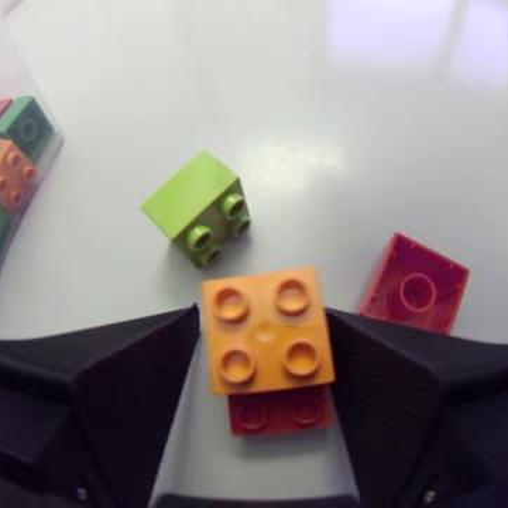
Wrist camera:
To tow the red brick near (415, 284) toward the nearer side edge of the picture, do you pull it right? Yes.
After flipping this image so left swaps with right, is the red brick near (415, 284) on the left or right? Left.
